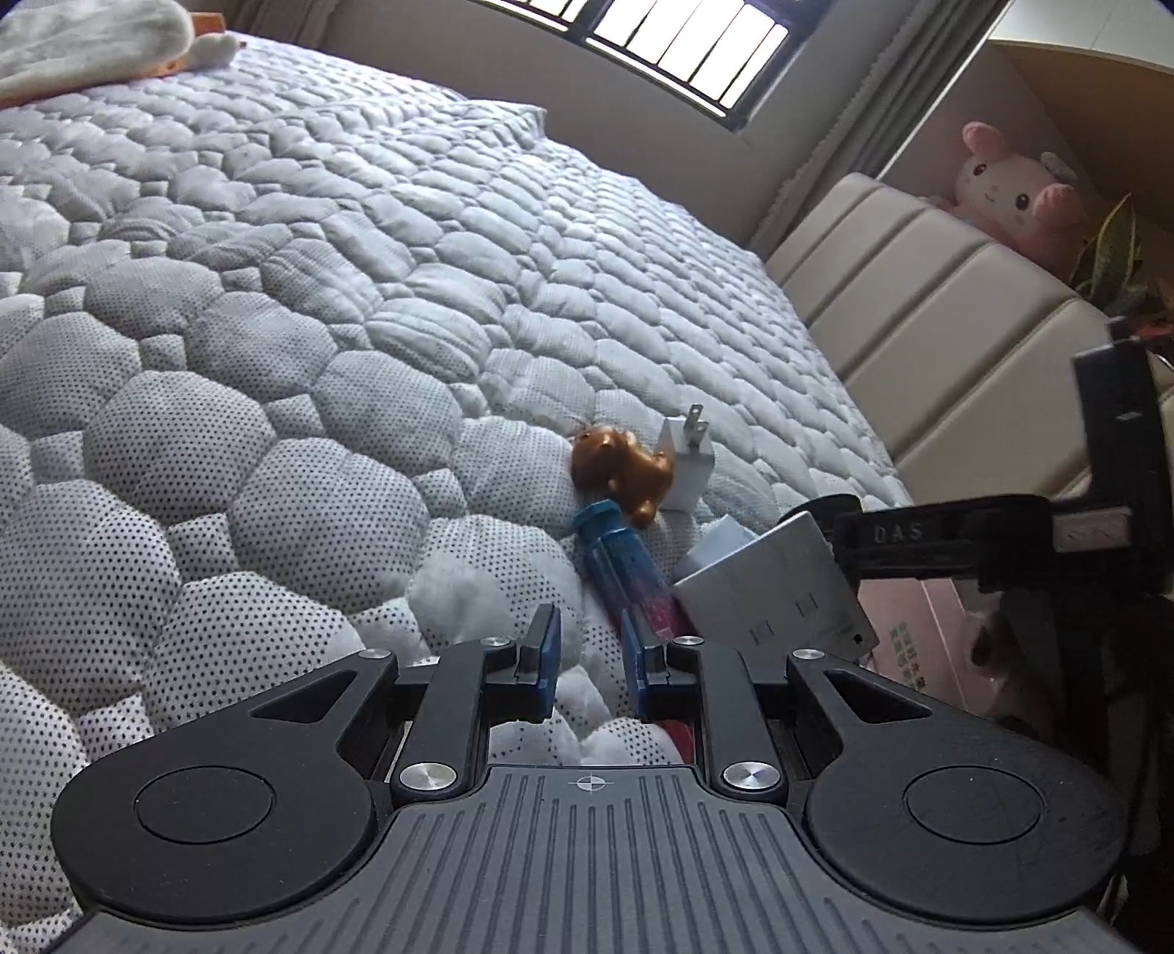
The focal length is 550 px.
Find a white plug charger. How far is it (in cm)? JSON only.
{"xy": [687, 442], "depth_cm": 27.4}
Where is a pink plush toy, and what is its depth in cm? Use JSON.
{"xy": [1025, 223], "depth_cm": 75.0}
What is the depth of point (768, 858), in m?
0.046
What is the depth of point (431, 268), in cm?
34.5
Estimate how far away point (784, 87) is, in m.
1.508
